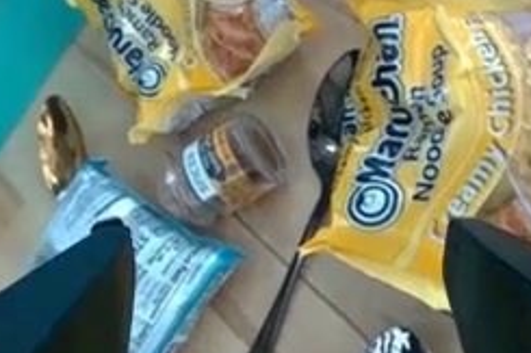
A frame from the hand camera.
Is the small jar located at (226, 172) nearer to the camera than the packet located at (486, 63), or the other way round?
the packet
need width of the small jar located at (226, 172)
4.0 cm
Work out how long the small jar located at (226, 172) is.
6.6 cm
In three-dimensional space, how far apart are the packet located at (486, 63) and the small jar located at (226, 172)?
12.8 cm
